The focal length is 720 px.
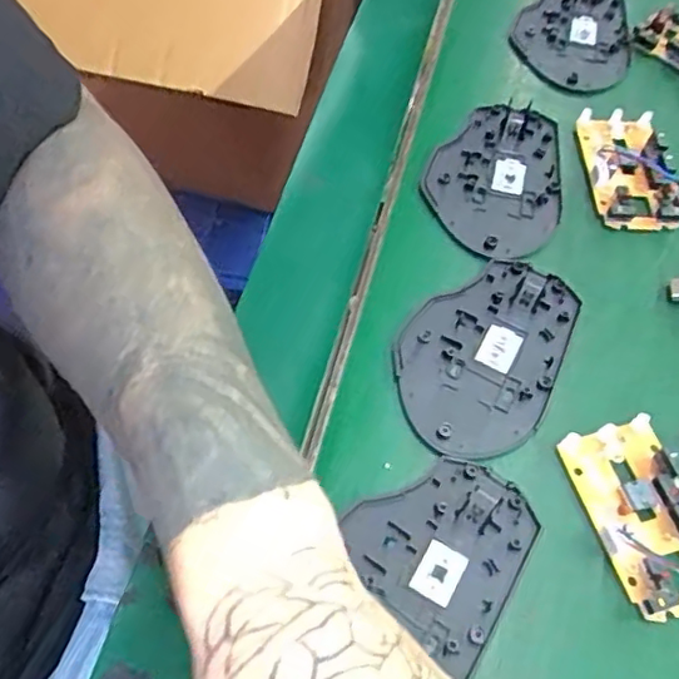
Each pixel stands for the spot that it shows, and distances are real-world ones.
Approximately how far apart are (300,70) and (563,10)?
234 millimetres

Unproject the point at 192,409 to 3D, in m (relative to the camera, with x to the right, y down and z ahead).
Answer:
(-0.048, 0.023, 0.235)

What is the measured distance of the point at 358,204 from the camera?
390mm

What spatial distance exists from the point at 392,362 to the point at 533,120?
0.185 metres

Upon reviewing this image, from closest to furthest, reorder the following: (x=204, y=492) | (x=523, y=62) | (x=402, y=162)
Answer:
(x=204, y=492) → (x=402, y=162) → (x=523, y=62)

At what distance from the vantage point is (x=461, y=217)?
0.382 m

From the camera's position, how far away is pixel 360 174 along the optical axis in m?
0.403

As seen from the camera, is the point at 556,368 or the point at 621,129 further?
the point at 621,129

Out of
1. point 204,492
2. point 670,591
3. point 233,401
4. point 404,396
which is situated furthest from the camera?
point 404,396

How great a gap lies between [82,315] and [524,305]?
0.674ft

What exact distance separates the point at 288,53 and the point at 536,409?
42.3cm

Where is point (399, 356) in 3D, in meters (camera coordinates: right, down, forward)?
(0.028, 0.008, 0.334)

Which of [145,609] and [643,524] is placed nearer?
[145,609]

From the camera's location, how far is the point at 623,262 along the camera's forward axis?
36.9 cm

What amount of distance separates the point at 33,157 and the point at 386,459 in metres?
0.187

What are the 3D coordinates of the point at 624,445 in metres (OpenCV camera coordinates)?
(0.125, 0.046, 0.315)

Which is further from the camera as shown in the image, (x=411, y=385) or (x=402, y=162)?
(x=402, y=162)

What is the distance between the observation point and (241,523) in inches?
8.54

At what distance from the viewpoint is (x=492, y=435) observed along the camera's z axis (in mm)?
317

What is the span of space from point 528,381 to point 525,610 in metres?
0.101

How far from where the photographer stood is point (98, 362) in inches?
9.90

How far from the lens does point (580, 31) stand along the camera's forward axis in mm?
473

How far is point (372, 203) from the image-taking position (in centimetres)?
39.2
